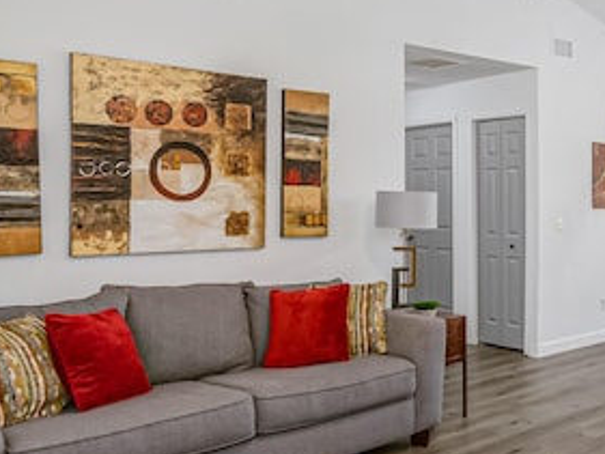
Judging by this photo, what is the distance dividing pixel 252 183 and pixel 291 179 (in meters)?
0.27

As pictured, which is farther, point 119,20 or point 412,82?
point 412,82

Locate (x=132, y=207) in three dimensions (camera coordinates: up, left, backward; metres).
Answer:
(0.10, 0.86, -3.96)

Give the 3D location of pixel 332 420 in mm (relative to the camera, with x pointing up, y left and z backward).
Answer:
(-910, -154, -3401)

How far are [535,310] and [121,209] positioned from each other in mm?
3481

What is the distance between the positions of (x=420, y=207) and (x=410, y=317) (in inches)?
33.9

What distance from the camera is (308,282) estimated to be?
4413mm

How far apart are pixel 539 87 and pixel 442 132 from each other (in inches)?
47.7

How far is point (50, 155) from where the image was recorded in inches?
148

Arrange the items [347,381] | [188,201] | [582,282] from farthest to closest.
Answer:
[582,282], [188,201], [347,381]

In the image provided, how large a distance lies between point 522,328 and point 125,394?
378 centimetres

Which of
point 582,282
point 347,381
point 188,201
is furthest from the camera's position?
point 582,282

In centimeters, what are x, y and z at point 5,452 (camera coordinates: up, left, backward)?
(-77, 99, -266)

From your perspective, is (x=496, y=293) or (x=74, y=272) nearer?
(x=74, y=272)

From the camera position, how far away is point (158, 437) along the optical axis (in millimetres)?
2903

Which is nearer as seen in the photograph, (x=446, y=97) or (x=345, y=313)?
(x=345, y=313)

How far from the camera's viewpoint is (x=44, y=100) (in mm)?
3743

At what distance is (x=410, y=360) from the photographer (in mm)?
3717

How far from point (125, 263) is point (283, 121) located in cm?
124

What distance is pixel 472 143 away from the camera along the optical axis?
6.37 meters

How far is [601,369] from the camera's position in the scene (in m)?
5.25

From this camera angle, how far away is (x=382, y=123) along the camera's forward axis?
4.83 meters

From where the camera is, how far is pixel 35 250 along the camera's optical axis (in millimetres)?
3723
